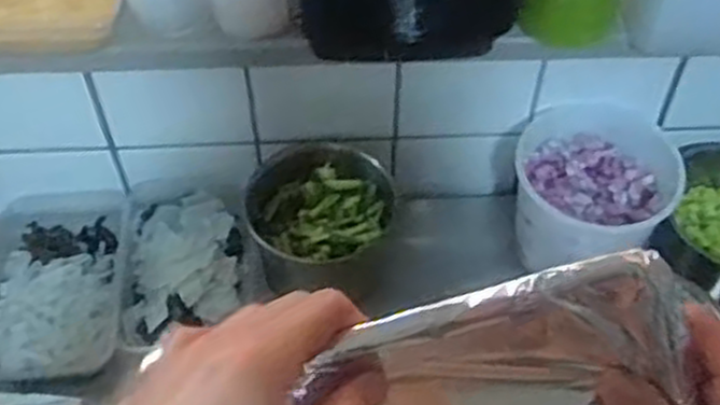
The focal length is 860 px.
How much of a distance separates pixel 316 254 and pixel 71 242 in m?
0.266

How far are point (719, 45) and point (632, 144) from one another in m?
0.151

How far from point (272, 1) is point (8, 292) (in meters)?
0.395

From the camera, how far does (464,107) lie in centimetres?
92.5

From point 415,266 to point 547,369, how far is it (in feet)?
2.142

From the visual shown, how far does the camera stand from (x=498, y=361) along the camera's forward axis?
378 millimetres

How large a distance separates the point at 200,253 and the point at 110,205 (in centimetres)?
13.1

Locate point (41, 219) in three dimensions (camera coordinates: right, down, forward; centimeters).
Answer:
(-34.1, 1.9, 96.7)

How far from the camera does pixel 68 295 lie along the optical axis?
0.889m

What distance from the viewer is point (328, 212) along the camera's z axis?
0.912 metres

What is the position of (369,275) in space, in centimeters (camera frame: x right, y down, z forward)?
(1.3, 7.9, 94.1)

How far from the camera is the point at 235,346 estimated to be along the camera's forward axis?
0.330 m

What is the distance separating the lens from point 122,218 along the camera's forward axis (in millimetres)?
952

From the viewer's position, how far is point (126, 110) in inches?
36.78

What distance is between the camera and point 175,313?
86.9 cm

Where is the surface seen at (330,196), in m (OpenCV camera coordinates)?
(-0.028, -0.006, 0.921)

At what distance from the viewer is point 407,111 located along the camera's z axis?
91.8cm
